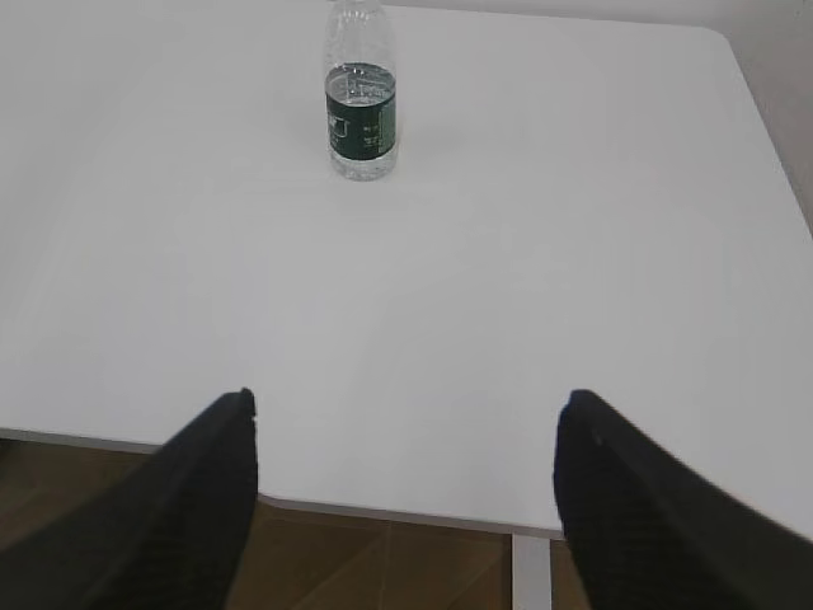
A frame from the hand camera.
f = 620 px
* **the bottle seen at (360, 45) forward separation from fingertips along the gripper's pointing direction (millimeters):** 395
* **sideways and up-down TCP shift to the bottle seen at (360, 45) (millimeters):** left: 24, up: 41
